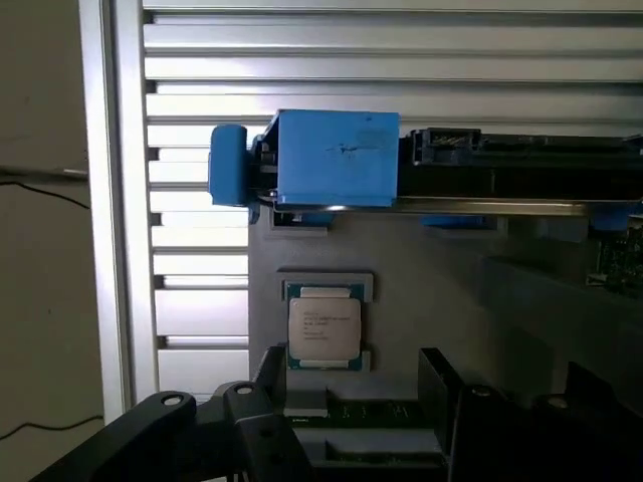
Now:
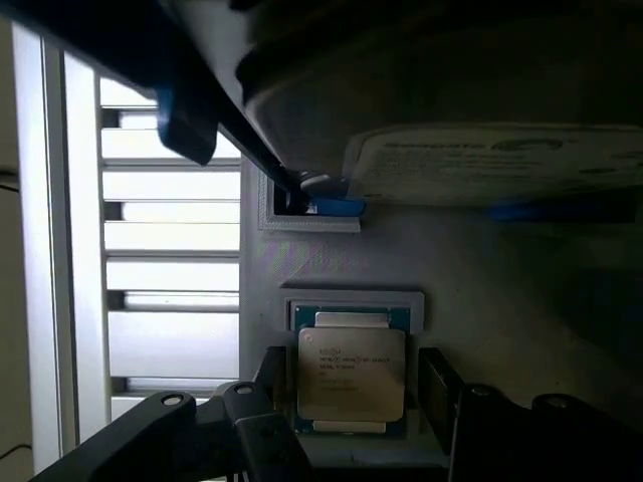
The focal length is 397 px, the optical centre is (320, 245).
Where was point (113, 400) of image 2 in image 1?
[159, 352]
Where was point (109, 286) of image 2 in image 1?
[155, 272]
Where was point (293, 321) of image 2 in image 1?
[286, 294]
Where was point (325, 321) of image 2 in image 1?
[307, 294]
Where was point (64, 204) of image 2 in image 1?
[121, 214]
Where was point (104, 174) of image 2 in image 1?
[151, 193]
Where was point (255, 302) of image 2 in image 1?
[259, 282]
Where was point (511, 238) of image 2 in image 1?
[432, 236]
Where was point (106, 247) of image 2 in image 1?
[153, 244]
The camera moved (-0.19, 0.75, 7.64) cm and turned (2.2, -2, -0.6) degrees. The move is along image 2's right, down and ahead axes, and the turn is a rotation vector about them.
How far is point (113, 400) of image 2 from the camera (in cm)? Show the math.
Match in image 1: (159, 352)
Lens distortion: small
Without the rotation = (159, 352) rotated by (-2.2, 2, 0.6) degrees = (172, 365)
Parallax in x = 172 − 113 = 59 px
Pixels from centre = 172 − 320 = -148 px
Depth = (focal length × move right − pixels from centre × move ahead) / parallax = (397 × (-0.19) − (-148) × 7.64) / 59 = (-75.43 − (-1130.72)) / 59 = 1055.29 / 59 = 17.9 cm
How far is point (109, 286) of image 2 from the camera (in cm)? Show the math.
Match in image 1: (155, 272)
Lens distortion: small
Without the rotation = (155, 272) rotated by (-2.2, 2, 0.6) degrees = (170, 285)
Parallax in x = 170 − 109 = 61 px
Pixels from centre = 170 − 320 = -150 px
Depth = (focal length × move right − pixels from centre × move ahead) / parallax = (397 × (-0.19) − (-150) × 7.64) / 61 = (-75.43 − (-1146)) / 61 = 1070.57 / 61 = 17.6 cm
